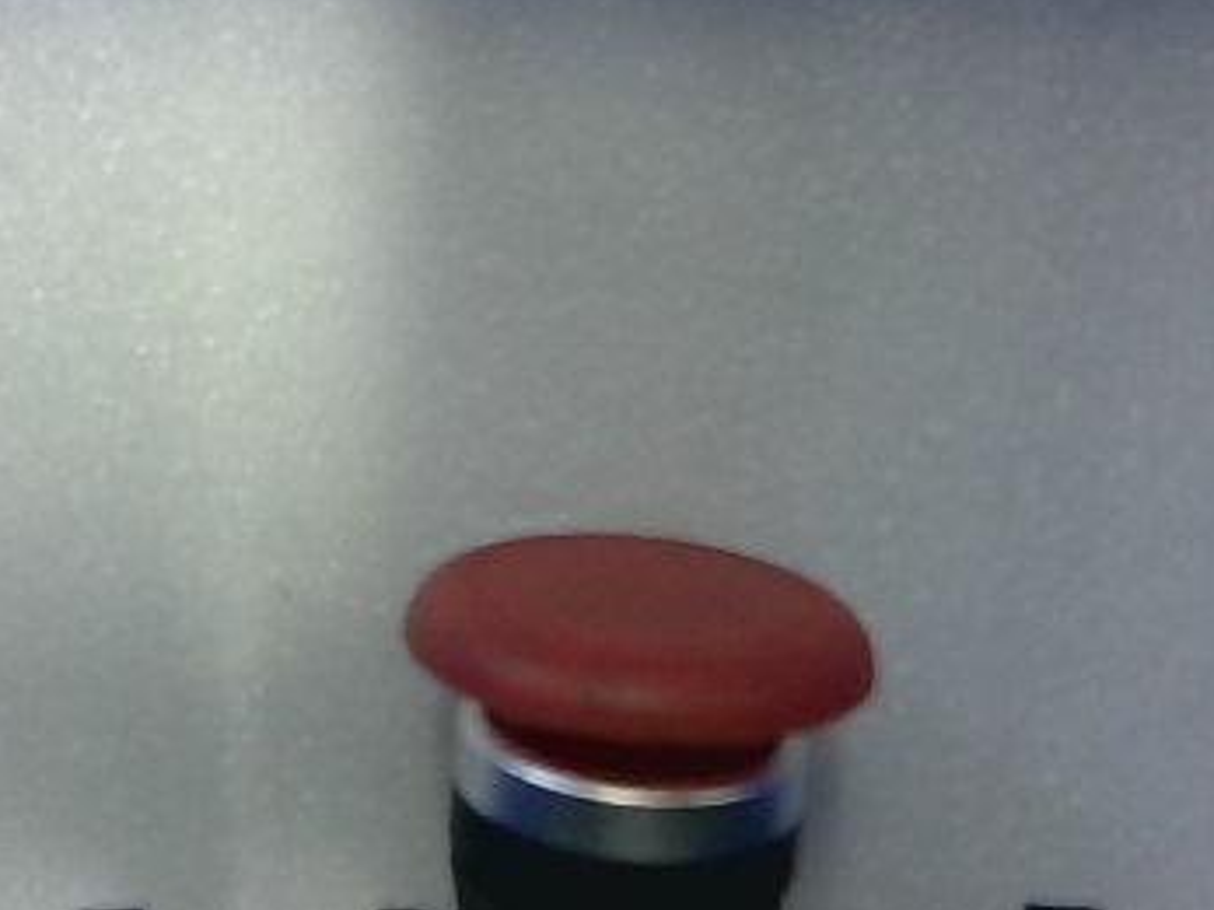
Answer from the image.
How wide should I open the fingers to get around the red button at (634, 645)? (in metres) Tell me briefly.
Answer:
The real-world width of the red button at (634, 645) is close to 0.04 metres.
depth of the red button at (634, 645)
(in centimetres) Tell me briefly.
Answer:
From where the picture was taken, the red button at (634, 645) is about 13 centimetres away.
